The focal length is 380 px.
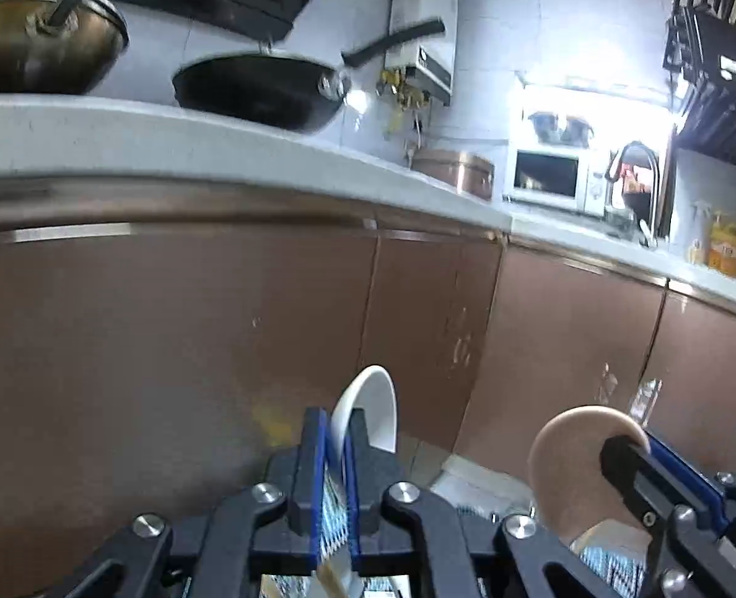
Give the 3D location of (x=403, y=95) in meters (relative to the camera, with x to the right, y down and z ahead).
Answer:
(0.147, -0.780, 1.308)

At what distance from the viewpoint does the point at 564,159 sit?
49.62 inches

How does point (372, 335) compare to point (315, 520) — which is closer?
point (315, 520)

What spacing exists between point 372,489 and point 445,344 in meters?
0.690

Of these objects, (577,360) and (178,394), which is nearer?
(178,394)

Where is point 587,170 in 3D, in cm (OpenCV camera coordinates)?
(83.1, -48.6, 120.0)

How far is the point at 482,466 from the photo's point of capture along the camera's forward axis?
3.410ft

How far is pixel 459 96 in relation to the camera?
1476mm

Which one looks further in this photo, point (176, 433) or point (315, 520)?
point (176, 433)

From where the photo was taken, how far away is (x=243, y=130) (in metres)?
0.255

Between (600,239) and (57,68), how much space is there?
1061 millimetres

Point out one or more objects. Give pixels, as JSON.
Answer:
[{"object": "white spoon", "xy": [369, 407]}]

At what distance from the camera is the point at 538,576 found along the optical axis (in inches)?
1.98

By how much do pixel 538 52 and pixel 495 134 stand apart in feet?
1.500

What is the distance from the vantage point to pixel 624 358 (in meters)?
0.783

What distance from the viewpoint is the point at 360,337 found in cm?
47.7

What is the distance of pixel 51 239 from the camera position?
0.541 ft

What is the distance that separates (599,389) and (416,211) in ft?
2.320
